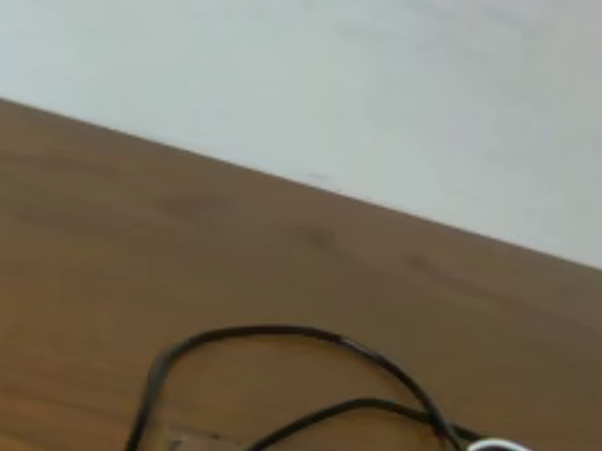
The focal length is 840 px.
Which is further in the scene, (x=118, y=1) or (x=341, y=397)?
(x=118, y=1)

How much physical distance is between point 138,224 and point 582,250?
14.17 inches

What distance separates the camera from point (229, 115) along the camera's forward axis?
60.6 cm

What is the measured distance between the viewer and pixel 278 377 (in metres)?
0.417

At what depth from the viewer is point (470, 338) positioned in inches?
20.57

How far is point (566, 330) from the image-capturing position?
57.5cm

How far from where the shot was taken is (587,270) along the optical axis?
0.678m

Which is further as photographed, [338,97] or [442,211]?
[442,211]

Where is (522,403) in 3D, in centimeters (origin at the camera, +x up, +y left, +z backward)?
(-9.8, -11.9, -47.7)

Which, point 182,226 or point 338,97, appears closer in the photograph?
point 182,226

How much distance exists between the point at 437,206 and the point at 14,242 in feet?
1.094

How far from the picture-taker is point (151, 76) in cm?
58.7

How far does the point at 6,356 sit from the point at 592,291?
446 millimetres

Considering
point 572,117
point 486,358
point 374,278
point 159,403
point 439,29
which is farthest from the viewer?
point 572,117

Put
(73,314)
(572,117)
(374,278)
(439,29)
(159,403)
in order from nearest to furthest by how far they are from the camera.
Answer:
(159,403) < (73,314) < (374,278) < (439,29) < (572,117)

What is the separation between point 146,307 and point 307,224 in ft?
0.588

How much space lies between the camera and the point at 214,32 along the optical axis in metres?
0.578

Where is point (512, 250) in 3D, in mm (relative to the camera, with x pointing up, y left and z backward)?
(-20, -156, -664)

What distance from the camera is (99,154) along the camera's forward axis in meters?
0.565

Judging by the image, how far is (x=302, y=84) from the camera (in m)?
0.600

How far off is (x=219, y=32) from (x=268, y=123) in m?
0.074

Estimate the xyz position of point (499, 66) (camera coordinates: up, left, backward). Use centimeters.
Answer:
(10.8, -13.2, -60.8)

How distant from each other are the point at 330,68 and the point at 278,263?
15.6cm
